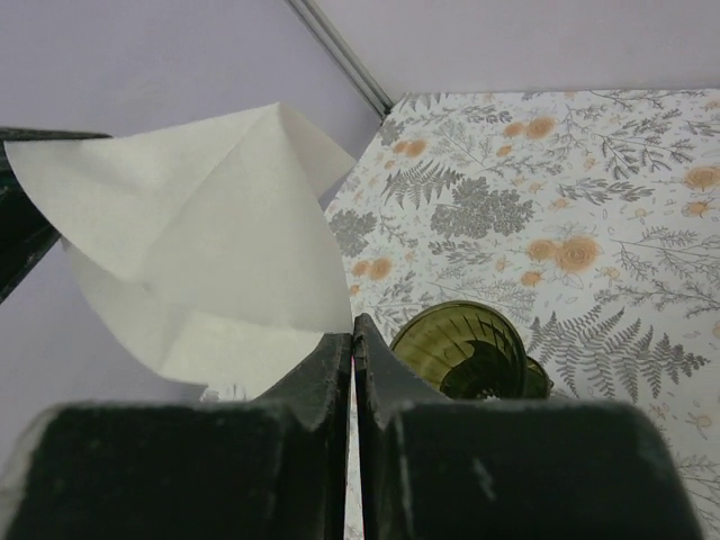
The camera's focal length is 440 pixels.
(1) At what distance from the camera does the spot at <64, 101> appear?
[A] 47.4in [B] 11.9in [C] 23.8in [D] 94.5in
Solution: [C] 23.8in
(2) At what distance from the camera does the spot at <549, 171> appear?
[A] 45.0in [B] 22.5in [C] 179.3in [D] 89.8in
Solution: [B] 22.5in
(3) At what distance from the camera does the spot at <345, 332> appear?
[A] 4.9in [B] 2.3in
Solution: [A] 4.9in
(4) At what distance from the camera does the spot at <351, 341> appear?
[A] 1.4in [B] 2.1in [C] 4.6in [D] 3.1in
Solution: [C] 4.6in
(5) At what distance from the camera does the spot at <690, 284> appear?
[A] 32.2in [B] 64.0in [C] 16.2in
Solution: [C] 16.2in
